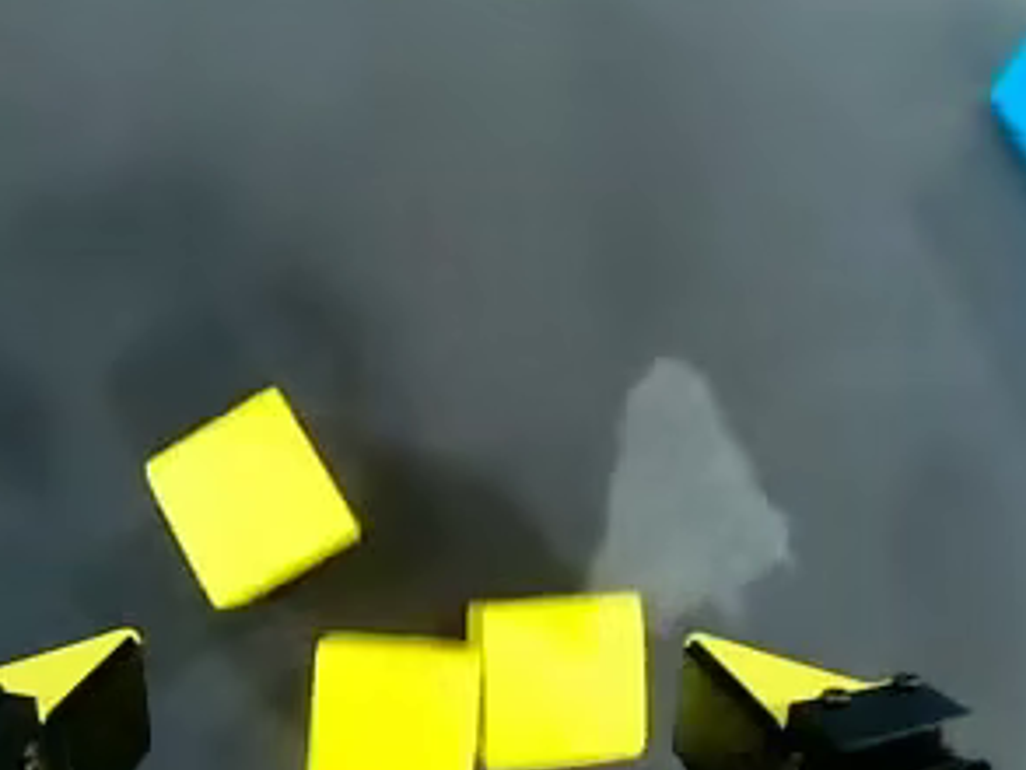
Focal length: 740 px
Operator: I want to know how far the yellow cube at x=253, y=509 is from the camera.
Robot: around 13.4 cm
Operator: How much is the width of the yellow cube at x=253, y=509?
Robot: around 3.1 cm
